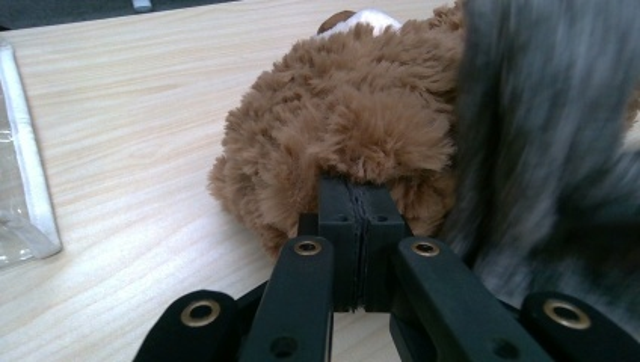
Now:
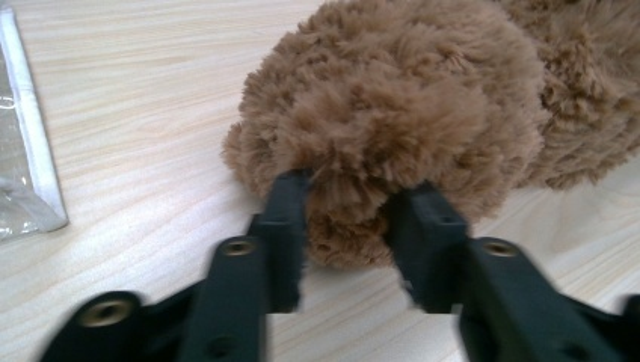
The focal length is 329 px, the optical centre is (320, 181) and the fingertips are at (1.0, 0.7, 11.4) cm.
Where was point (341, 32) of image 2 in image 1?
[313, 71]
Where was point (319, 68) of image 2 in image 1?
[293, 106]
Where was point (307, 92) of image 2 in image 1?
[285, 127]
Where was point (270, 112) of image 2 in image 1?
[251, 148]
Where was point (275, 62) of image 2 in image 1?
[253, 100]
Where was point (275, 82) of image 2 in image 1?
[254, 119]
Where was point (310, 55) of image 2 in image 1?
[285, 93]
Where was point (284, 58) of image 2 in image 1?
[262, 96]
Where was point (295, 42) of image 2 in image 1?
[271, 80]
